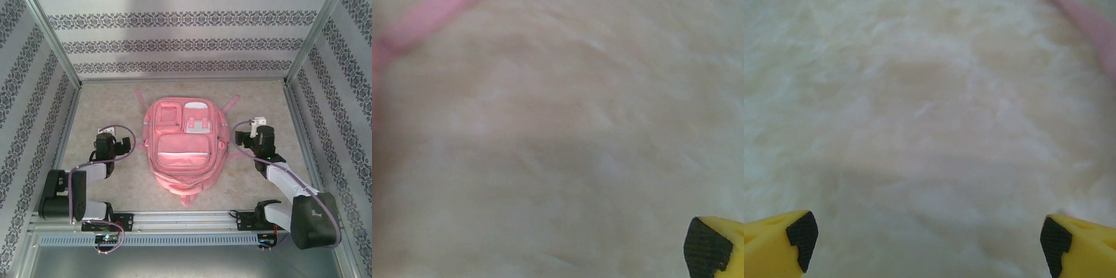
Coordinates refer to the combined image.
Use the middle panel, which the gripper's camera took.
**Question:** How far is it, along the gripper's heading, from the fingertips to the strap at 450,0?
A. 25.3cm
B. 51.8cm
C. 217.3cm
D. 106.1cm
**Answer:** A.

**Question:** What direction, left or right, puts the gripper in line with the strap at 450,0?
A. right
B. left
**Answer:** B.

